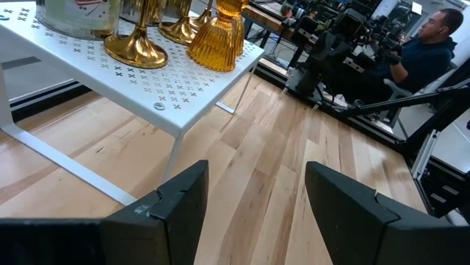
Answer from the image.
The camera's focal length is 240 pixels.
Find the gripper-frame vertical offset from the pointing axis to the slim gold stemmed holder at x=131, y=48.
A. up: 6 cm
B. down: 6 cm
A
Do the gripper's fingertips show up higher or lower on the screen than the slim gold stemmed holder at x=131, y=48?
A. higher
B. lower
B
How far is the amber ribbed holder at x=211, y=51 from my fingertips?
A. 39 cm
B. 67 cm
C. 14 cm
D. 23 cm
D
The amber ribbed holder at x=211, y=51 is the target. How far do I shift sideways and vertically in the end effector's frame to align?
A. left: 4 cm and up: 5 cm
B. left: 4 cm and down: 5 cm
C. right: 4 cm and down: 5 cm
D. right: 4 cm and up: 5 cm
A
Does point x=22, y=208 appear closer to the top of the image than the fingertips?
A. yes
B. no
B
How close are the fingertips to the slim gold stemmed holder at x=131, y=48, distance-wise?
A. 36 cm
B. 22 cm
B
